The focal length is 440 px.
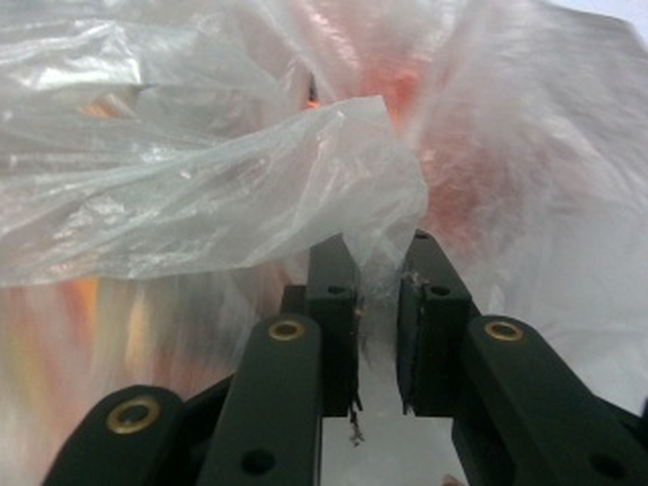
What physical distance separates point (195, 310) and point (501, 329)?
11.8cm

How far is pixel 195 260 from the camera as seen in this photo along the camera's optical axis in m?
0.16

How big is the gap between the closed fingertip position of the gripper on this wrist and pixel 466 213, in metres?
0.12

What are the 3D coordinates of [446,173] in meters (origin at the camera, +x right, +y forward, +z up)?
(0.060, 0.217, 0.034)

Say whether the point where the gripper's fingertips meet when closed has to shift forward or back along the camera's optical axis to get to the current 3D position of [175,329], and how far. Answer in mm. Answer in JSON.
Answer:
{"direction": "forward", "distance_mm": 52}

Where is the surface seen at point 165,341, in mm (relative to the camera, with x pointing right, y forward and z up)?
(-59, 163, -36)

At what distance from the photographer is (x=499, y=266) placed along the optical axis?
0.673ft

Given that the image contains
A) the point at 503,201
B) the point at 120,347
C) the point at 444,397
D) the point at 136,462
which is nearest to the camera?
the point at 136,462

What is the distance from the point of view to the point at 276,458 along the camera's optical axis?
5.2 cm

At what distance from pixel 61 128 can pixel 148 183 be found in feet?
0.19

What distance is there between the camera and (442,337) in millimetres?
81

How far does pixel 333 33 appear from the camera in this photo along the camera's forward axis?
0.23 m

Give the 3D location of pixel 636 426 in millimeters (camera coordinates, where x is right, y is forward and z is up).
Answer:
(46, 64, -27)

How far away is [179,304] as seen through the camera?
166 mm

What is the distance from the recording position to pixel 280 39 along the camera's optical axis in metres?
0.23

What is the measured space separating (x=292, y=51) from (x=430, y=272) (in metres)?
0.17

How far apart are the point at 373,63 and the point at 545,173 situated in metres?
0.10

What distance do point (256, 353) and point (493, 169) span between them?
185mm

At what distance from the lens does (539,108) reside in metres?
0.23

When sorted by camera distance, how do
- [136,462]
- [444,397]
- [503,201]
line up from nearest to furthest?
[136,462] < [444,397] < [503,201]

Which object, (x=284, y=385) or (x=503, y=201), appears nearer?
(x=284, y=385)

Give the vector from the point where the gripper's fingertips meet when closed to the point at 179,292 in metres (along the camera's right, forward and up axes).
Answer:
(-0.064, 0.054, -0.012)

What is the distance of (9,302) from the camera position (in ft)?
0.56

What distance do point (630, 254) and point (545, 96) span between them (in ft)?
0.30

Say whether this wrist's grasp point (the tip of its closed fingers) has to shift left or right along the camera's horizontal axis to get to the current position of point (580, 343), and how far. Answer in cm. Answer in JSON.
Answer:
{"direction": "right", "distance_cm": 10.3}

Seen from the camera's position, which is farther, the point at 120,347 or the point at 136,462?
the point at 120,347

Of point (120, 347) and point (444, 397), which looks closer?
point (444, 397)
